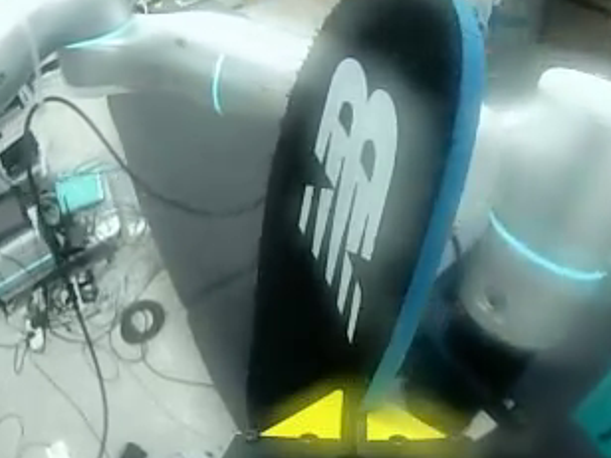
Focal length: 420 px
[INFO] camera-to-spot at pixel [560, 401] distance: 1.7 feet
[INFO] the spot at pixel [243, 272] depth: 2.5 feet
[INFO] the spot at pixel [560, 401] / the spot at pixel [167, 345] distance: 4.5 feet
[INFO] dist the spot at pixel [72, 280] to the spot at pixel [157, 232]: 4.0 feet
